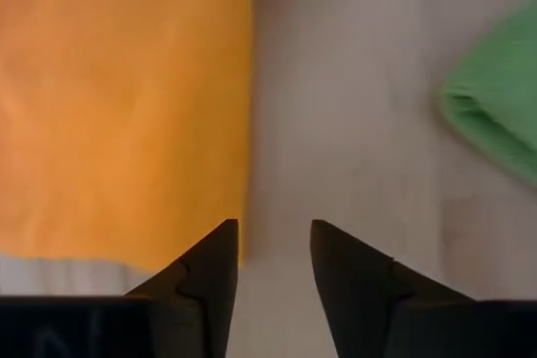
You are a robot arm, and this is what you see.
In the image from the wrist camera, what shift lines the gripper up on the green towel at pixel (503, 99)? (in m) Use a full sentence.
To point right at the green towel, I need to shift 0.078 m right and 0.044 m up.
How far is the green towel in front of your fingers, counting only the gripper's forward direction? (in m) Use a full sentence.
For the fingertips to be even with the green towel, the arm must advance 0.018 m.
